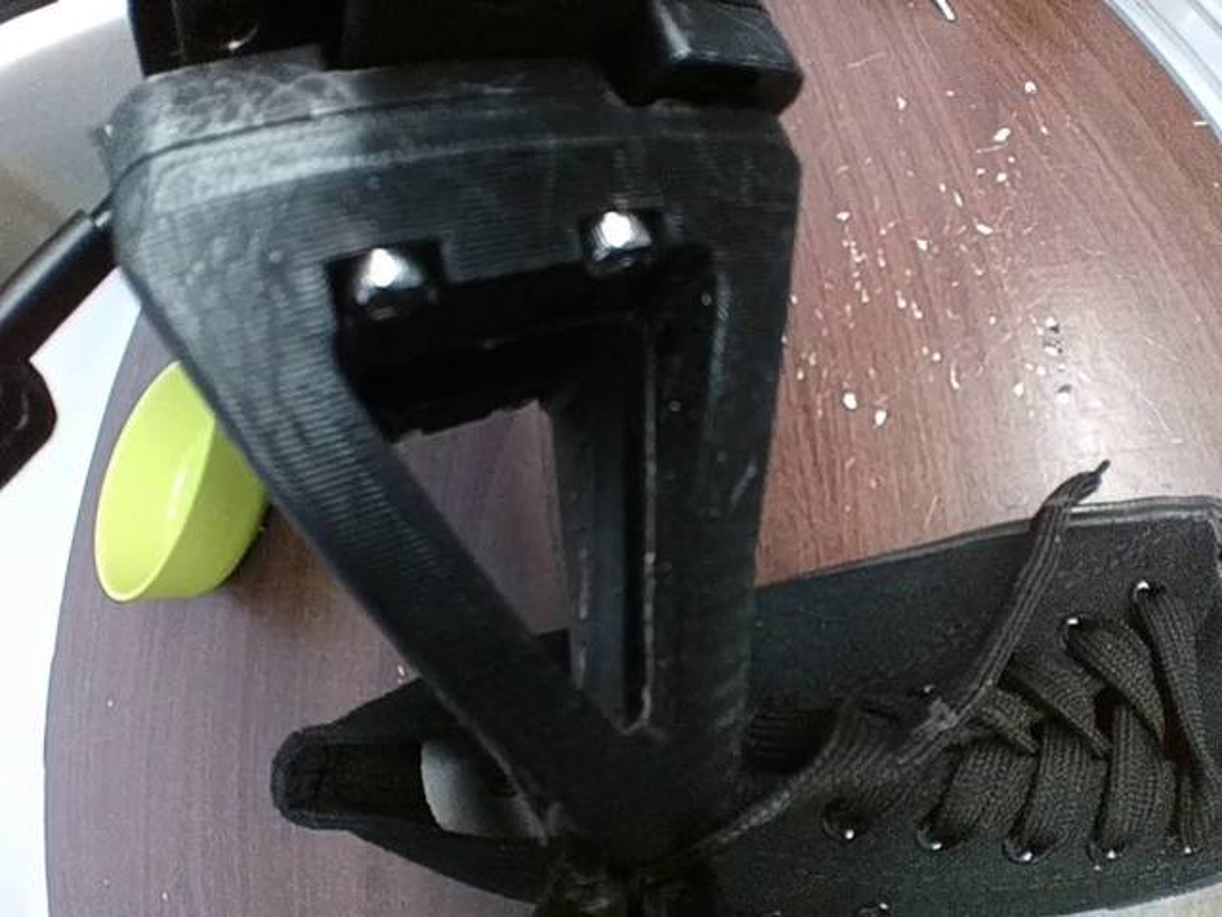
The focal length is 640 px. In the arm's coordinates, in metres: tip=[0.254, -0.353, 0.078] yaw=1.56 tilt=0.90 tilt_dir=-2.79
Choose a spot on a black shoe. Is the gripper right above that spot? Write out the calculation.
Black shoe: pixel (1016, 763)
Spot straight below the gripper: (741, 783)
Offset right in the image ≈ 0.061 m
Offset up in the image ≈ 0.004 m
Image right, in the arm's axes = (cos(yaw), sin(yaw)) = (cos(1.56), sin(1.56)) = (0.011, 1.000)
Image up, in the arm's axes = (-sin(yaw), cos(yaw)) = (-1.000, 0.011)
Move = offset right × image right + offset up × image up = 0.061 × (0.011, 1.000) + 0.004 × (-1.000, 0.011) = (-0.003, 0.061) m
Target = tip + move = (0.254, -0.353) + (-0.003, 0.061) = (0.251, -0.292) m
Length of the move = √((-0.003)² + 0.061²) = 0.061 m
Lined up (within 0.02 m)? 0.061 ≥ 0.02, so no
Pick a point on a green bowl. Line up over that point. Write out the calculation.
Green bowl: pixel (176, 543)
Spot straight below the gripper: (741, 783)
Offset right in the image ≈ -0.190 m
Offset up in the image ≈ 0.067 m
Image right, in the arm's axes = (cos(yaw), sin(yaw)) = (cos(1.56), sin(1.56)) = (0.011, 1.000)
Image up, in the arm's axes = (-sin(yaw), cos(yaw)) = (-1.000, 0.011)
Move = offset right × image right + offset up × image up = -0.190 × (0.011, 1.000) + 0.067 × (-1.000, 0.011) = (-0.069, -0.189) m
Target = tip + move = (0.254, -0.353) + (-0.069, -0.189) = (0.185, -0.542) m
Length of the move = √((-0.069)² + (-0.189)²) = 0.201 m
Lined up before the move (within 0.02 m)? 0.201 ≥ 0.02, so no
